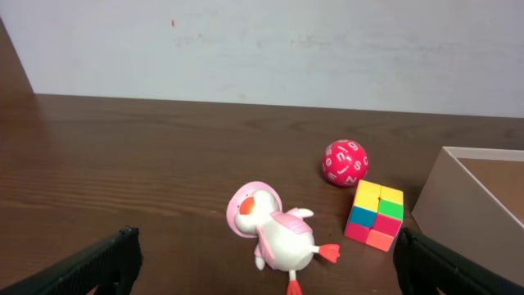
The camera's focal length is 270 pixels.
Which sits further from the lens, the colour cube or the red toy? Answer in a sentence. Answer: The red toy is more distant.
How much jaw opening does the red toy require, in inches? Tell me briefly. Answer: Probably around 2.3 inches.
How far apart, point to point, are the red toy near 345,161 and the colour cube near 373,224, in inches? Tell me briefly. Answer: Approximately 3.7 inches.
